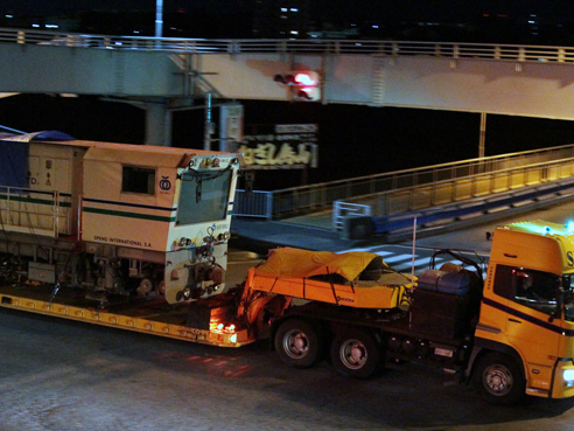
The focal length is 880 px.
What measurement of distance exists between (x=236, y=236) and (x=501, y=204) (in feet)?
39.3

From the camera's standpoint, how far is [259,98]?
36485 mm

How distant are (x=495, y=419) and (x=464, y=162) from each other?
2513 centimetres

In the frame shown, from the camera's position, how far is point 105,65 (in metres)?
34.2

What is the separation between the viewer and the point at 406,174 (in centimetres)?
3738

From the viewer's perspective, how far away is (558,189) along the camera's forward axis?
3914cm

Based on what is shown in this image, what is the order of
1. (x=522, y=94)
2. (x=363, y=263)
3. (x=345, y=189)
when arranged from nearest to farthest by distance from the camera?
(x=363, y=263) → (x=522, y=94) → (x=345, y=189)

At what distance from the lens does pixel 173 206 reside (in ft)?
59.0

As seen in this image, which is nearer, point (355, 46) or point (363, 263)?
point (363, 263)

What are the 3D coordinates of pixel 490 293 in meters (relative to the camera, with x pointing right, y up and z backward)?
(3.29, -1.27, -14.50)

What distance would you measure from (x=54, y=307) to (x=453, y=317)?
8661mm

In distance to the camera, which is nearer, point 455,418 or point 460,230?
point 455,418

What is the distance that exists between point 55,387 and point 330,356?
4.98 metres

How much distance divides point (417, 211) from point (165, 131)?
461 inches

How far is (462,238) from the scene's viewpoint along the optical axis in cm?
3220

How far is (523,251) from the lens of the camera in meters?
14.2

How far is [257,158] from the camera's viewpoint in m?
36.9

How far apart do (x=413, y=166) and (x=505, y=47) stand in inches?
1380

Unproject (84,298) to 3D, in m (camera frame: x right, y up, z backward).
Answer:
(-4.49, -1.84, -19.37)

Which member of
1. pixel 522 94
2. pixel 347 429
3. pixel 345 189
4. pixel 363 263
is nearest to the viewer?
pixel 347 429

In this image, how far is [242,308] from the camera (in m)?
17.2

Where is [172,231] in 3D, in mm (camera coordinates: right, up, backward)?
(-2371, -336, -18138)

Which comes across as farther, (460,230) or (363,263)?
(460,230)
